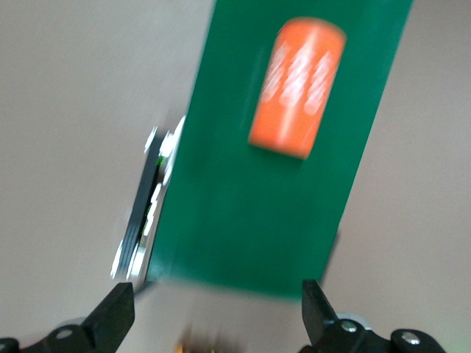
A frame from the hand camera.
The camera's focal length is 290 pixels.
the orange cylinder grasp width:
0.049 metres.
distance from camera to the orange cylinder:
0.198 metres.
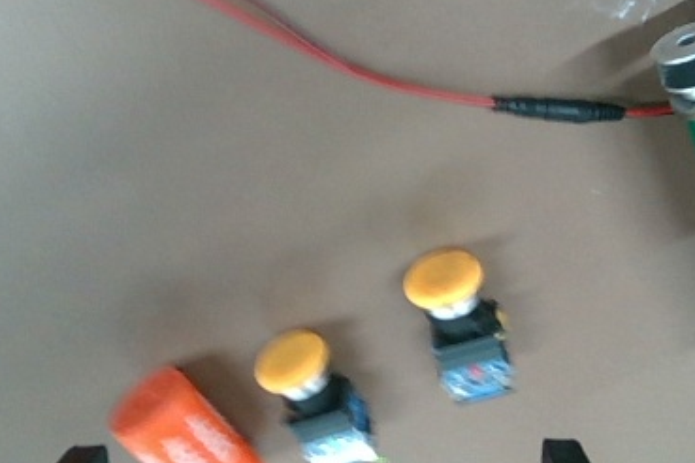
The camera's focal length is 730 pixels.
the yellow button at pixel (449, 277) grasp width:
0.039 metres.
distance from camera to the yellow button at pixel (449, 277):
0.353 metres.
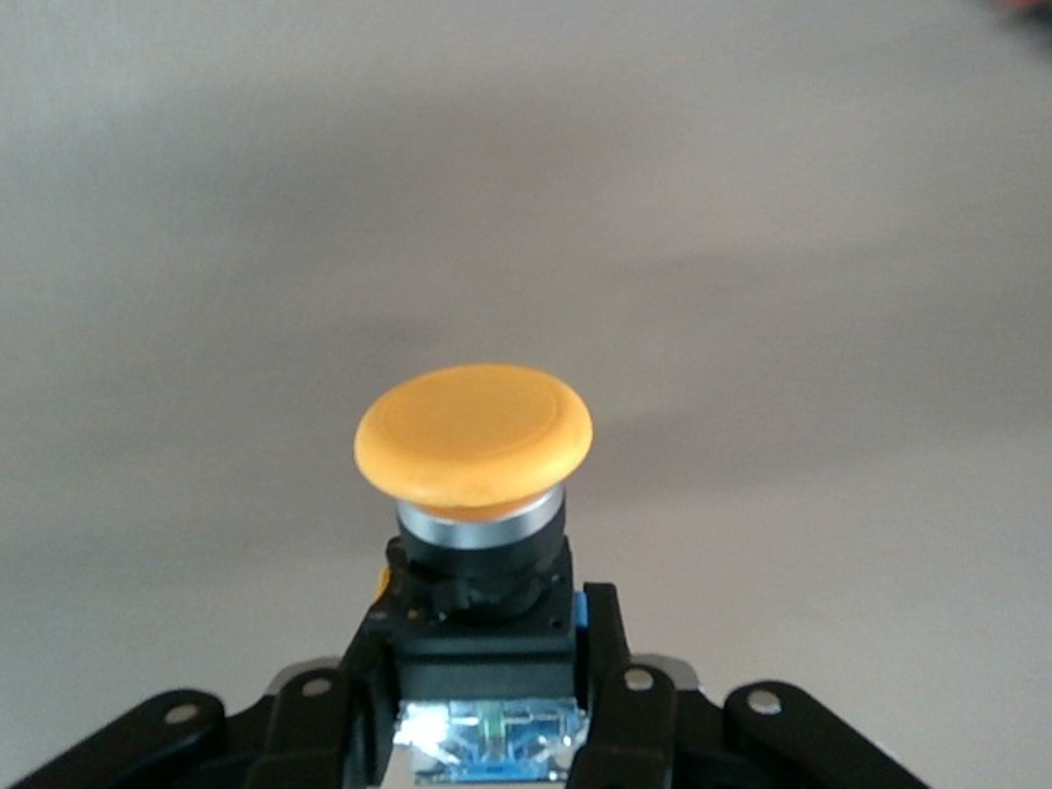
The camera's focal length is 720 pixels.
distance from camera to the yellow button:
0.115 metres.
